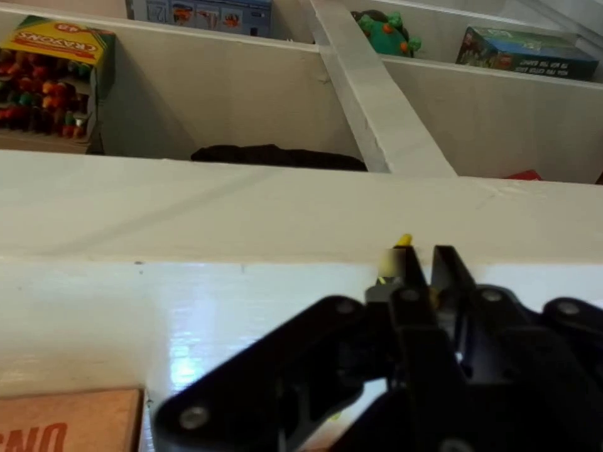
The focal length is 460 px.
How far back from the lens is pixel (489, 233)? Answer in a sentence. Looking through the camera, pixel (489, 233) is about 19.7 cm away.
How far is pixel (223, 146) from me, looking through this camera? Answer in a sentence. The estimated depth of pixel (223, 146) from the camera is 55.5 cm.
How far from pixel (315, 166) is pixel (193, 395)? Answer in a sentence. A string stretched from pixel (193, 395) to pixel (315, 166) would measure 44.3 cm.
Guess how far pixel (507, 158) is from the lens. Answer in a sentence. Pixel (507, 158) lies at roughly 64.3 cm from the camera.
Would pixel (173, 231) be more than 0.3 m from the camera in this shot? no
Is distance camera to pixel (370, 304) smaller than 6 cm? no
